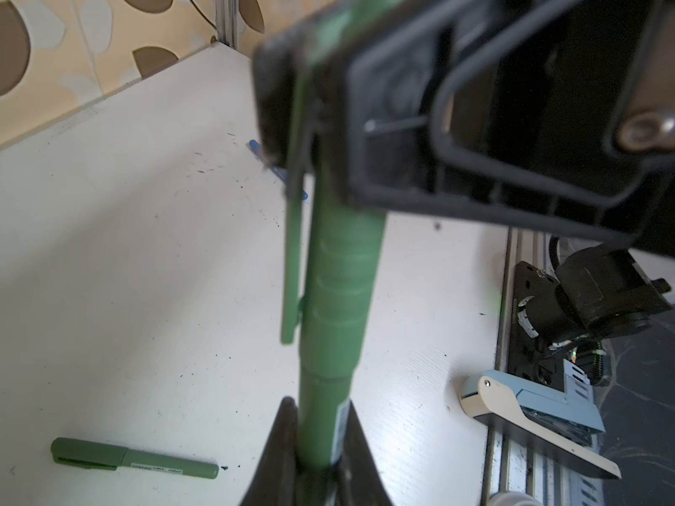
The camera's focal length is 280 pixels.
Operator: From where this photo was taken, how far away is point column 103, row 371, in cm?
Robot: roughly 25.9 centimetres
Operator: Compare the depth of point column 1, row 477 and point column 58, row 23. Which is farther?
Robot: point column 58, row 23
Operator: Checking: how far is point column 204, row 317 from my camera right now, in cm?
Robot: roughly 31.2 centimetres
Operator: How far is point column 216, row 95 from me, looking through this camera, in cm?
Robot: roughly 51.7 centimetres
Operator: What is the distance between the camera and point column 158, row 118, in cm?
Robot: roughly 45.0 centimetres
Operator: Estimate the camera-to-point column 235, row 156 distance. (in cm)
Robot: roughly 45.1 centimetres
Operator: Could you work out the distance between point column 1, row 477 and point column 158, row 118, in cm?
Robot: roughly 45.2 centimetres
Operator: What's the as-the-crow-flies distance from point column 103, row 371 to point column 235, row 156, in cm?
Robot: roughly 32.6 centimetres
